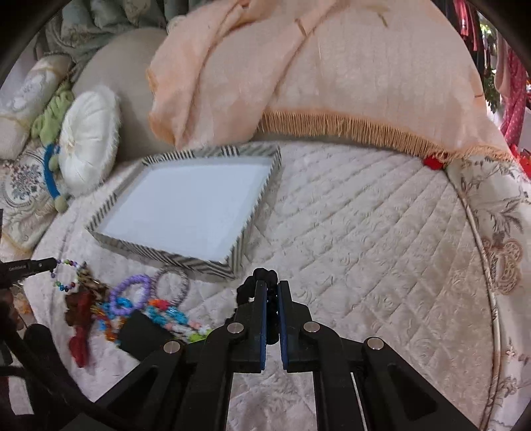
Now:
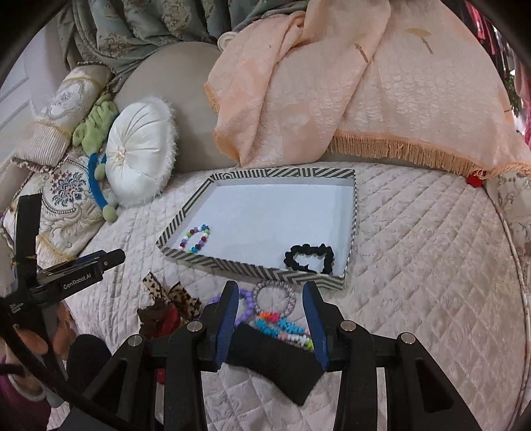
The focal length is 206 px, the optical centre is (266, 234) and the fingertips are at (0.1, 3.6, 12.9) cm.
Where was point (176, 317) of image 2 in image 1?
[86, 302]
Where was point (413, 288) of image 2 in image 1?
[328, 282]
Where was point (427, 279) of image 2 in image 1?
[350, 271]
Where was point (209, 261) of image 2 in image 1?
[125, 245]
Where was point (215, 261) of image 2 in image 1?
[129, 246]
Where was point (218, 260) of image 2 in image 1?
[132, 244]
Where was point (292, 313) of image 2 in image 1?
[184, 302]
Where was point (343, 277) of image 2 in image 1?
[227, 264]
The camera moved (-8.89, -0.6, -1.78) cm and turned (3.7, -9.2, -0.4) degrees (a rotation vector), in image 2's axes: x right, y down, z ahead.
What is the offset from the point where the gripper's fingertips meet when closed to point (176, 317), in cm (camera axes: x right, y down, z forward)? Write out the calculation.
Same point in image 1: (86, 302)
Lens distortion: too large to triangulate
Estimated depth ≈ 22.3 cm
Right of the camera ≈ -11.3 cm
Down from the camera ≈ 10.3 cm
From the fingertips = (right, down, depth) - fingertips = (-11.3, 10.3, 22.3) - (0.1, 3.6, 12.9) = (-11.4, 6.7, 9.4) cm
Between the fingers? no
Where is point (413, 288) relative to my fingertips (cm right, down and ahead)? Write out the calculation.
Same point in image 1: (328, 282)
Lens distortion: too large to triangulate
Estimated depth ≈ 20.3 cm
Right of the camera ≈ 18.3 cm
Down from the camera ≈ 6.8 cm
From the fingertips = (right, down, depth) - fingertips = (18.3, 6.8, 20.3) - (0.1, 3.6, 12.9) = (18.2, 3.2, 7.4) cm
Between the fingers? no
